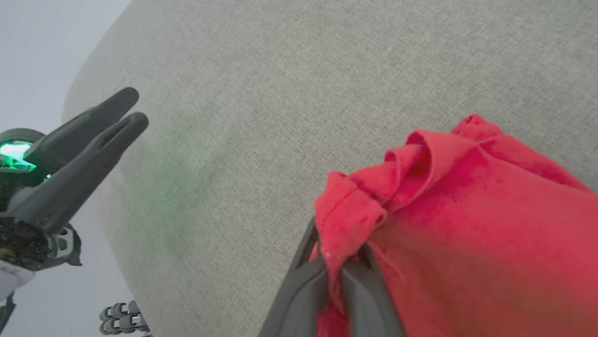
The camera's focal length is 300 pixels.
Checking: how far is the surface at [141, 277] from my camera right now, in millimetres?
about 255 mm

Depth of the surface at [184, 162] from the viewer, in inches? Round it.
about 10 in

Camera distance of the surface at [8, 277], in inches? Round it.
about 7 in

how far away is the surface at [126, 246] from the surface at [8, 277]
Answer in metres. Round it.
about 0.11 m

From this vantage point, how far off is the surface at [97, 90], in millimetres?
about 370 mm

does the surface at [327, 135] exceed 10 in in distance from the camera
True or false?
false

